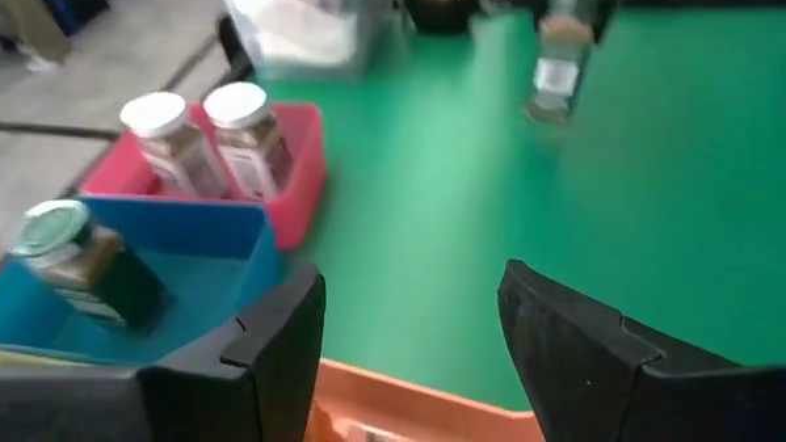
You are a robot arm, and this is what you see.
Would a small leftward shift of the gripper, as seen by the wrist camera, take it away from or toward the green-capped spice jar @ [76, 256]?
toward
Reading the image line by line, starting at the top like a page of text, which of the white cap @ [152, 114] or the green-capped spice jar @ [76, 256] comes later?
the green-capped spice jar
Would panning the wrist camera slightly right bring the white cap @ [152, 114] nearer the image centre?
no
